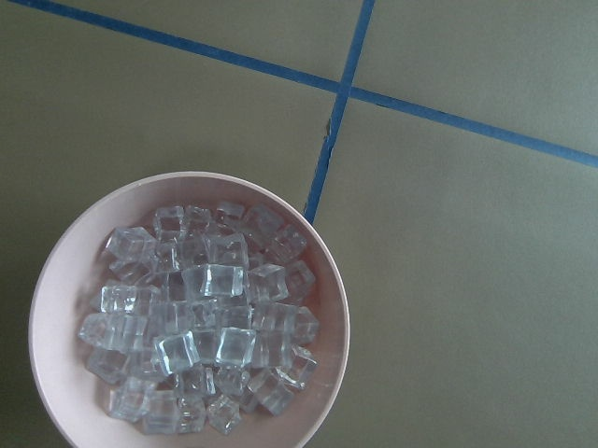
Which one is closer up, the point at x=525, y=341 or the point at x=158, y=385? the point at x=158, y=385
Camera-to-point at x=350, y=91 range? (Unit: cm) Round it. around 39 centimetres
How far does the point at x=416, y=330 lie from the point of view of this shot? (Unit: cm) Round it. around 37 centimetres
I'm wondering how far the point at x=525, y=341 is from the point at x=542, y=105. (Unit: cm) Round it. around 21 centimetres
